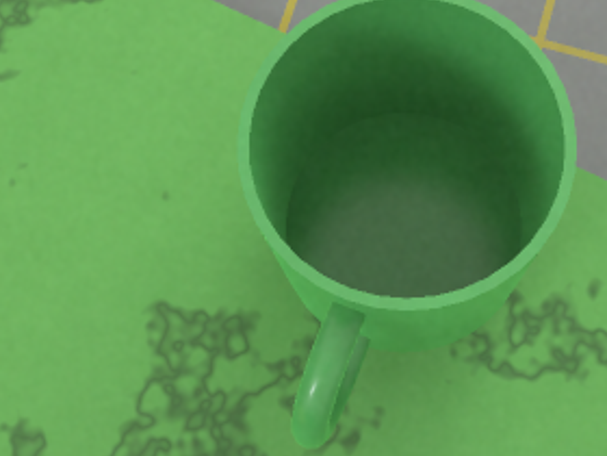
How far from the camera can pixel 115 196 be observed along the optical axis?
35.1cm

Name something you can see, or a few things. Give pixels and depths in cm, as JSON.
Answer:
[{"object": "mug", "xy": [402, 174], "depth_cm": 34.0}]

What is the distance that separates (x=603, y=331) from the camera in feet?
1.066

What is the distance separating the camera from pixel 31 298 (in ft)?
1.133

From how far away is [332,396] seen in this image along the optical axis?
0.253m
